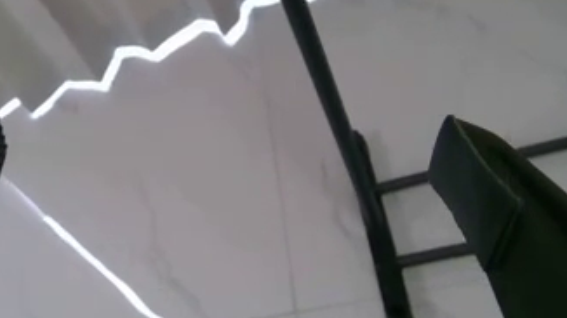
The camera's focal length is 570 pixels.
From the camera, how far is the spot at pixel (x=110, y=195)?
1.188 meters
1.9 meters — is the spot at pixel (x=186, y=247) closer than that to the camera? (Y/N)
Y
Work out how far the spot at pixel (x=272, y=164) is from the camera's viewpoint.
1.124 meters
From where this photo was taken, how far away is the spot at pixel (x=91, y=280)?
1.080 meters
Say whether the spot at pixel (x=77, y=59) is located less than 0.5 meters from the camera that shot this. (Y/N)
N
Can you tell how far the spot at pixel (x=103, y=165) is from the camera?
1.242 meters
